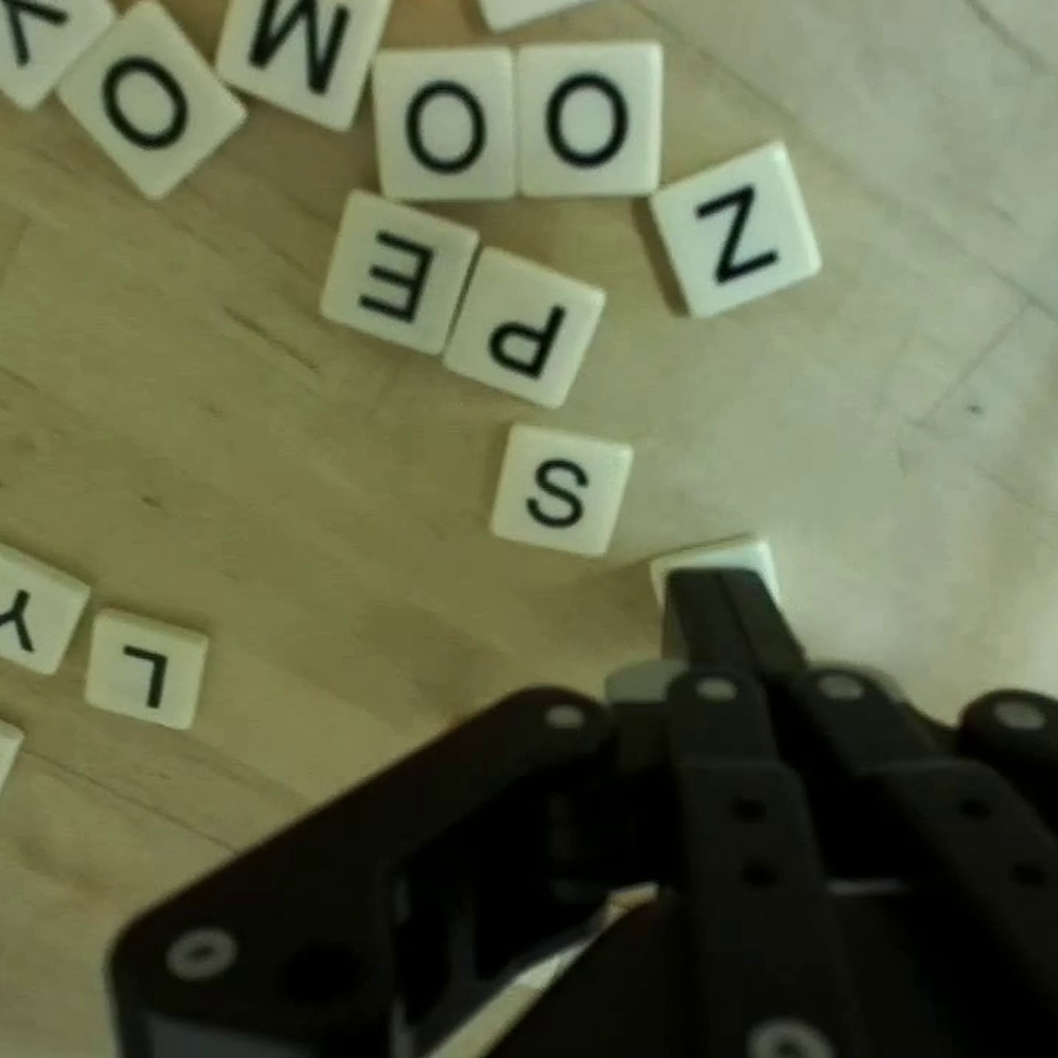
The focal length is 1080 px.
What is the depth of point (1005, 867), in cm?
8.9
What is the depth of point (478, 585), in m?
0.18
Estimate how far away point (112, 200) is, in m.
0.15
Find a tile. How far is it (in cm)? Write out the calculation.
Position in the image: (732, 210)
Opposite edges: (670, 257), (804, 206)
Size in the image = sqrt((804 - 670)^2 + (257 - 206)^2) = 143 px
Real size: about 1.9 cm
Distance from the camera = focal length * real size / size in the image = 1080 * 1.9 / 143 = 14.3 cm
